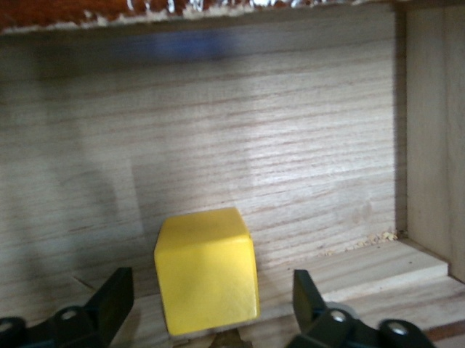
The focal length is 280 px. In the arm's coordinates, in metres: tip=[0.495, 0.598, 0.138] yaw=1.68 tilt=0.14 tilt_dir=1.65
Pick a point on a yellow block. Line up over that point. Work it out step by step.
Yellow block: pixel (207, 270)
Spot straight below the gripper: (215, 277)
Gap right in the image ≈ -0.005 m
Gap up in the image ≈ 0.016 m
Image right, in the arm's axes = (cos(yaw), sin(yaw)) = (cos(1.68), sin(1.68)) = (-0.109, 0.994)
Image up, in the arm's axes = (-sin(yaw), cos(yaw)) = (-0.994, -0.109)
Move = gap right × image right + gap up × image up = -0.005 × (-0.109, 0.994) + 0.016 × (-0.994, -0.109) = (-0.015, -0.007) m
New position = tip + move = (0.495, 0.598) + (-0.015, -0.007) = (0.480, 0.591) m
Distance to move = √((-0.015)² + (-0.007)²) = 0.017 m
Lined up before moving (within 0.02 m)? 0.017 < 0.02, so yes
